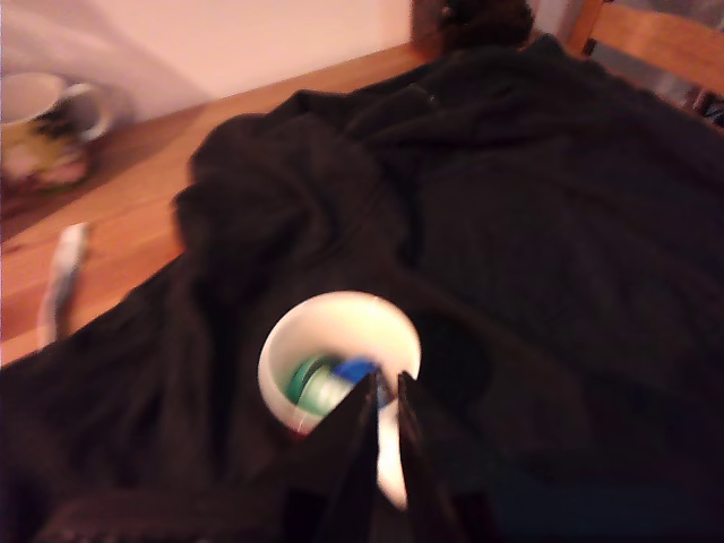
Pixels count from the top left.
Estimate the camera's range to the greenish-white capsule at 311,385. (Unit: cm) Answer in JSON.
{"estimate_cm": 29.1}
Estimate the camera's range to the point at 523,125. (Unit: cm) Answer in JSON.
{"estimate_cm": 48.6}
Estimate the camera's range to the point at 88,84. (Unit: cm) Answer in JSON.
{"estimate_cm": 47.8}
